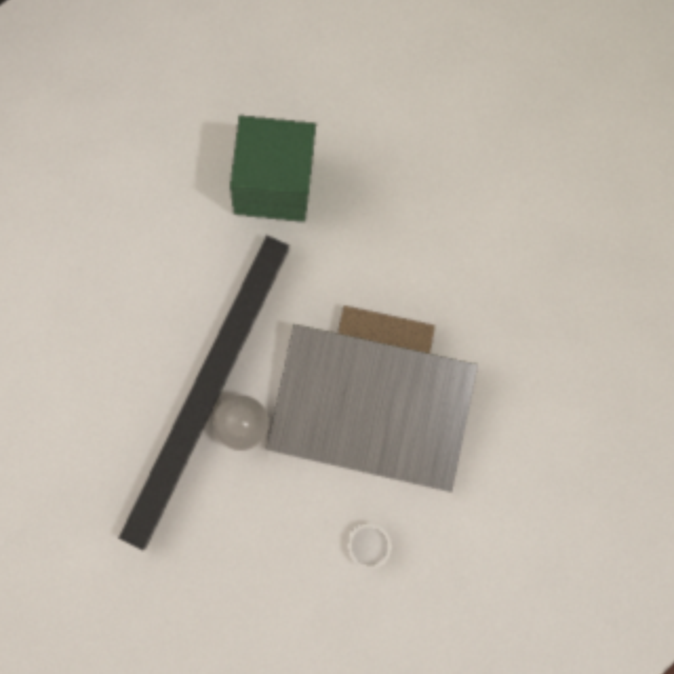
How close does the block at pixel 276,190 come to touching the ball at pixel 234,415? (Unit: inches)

5.5in

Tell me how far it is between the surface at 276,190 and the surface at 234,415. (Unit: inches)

6.3in

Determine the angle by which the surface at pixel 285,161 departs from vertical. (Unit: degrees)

90°

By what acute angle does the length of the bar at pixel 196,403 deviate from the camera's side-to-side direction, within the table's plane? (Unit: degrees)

66°

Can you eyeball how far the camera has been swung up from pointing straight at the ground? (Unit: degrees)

11°

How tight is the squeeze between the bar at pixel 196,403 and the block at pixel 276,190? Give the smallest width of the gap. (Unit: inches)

0.7in

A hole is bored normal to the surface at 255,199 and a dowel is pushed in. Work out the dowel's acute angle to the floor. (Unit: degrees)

1°

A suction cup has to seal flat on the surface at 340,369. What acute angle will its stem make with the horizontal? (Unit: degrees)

80°

